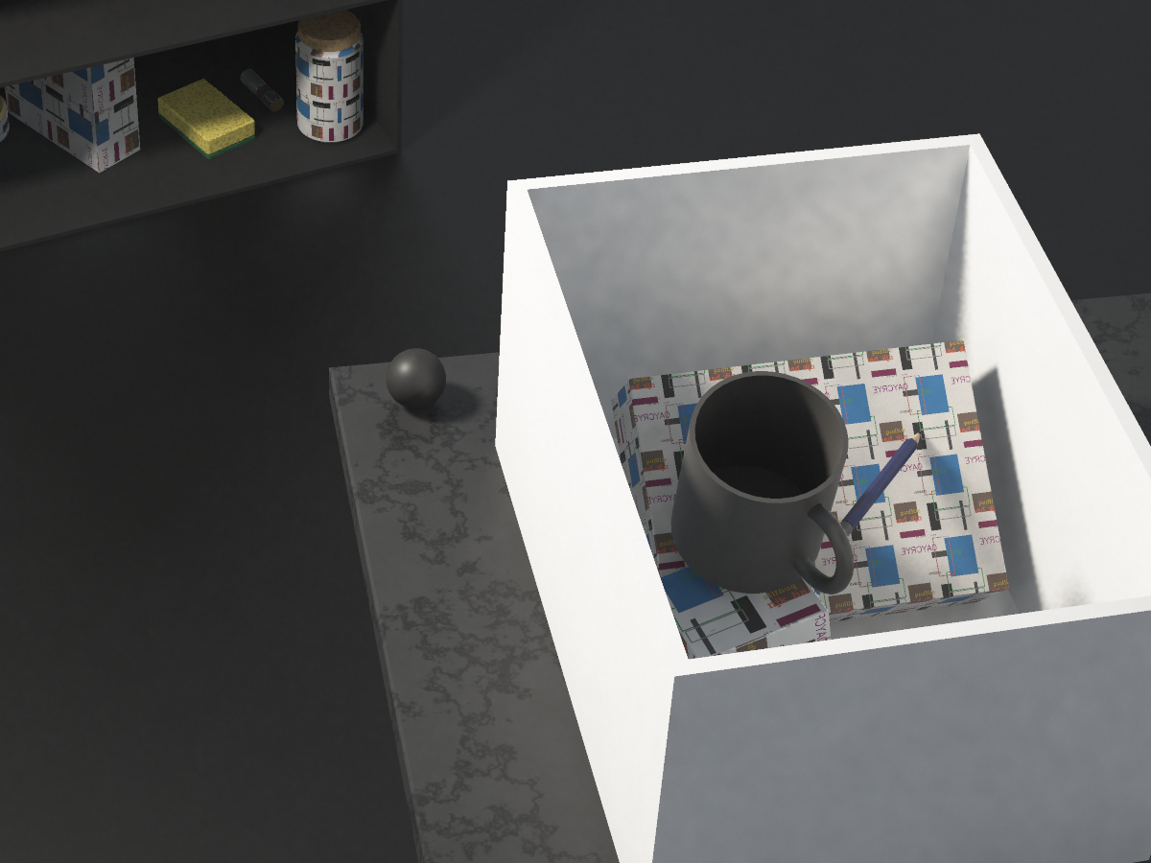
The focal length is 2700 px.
**Tell me which of the spot at x=334, y=800 and the mug at x=768, y=459 is more distant from the lens.**
the spot at x=334, y=800

**How far into the scene is the pencil at x=880, y=483, counting from the camera?**
1.6 metres

**depth of the spot at x=65, y=223**
2.9 metres

**Along the viewing direction, how far away is the ball at x=415, y=378?**
1.8 metres

**How far does the spot at x=957, y=139 lie from the point of view of this shot?**
1.7 metres

**Who's farther from the camera here, the spot at x=448, y=484 or the spot at x=694, y=45?**
the spot at x=694, y=45

**Estimate the distance from the camera to the spot at x=827, y=619.**
1.5 metres

